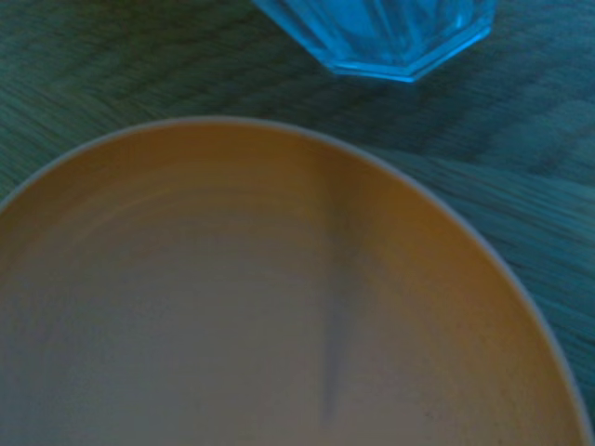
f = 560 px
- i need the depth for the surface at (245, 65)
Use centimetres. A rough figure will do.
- About 16 centimetres.
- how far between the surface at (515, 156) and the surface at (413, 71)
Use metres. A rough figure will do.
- 0.03 metres
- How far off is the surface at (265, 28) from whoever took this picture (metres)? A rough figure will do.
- That's 0.16 metres.
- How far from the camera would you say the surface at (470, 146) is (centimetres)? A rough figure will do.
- Close to 14 centimetres.
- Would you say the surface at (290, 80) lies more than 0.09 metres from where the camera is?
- yes
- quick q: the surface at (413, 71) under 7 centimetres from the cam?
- no
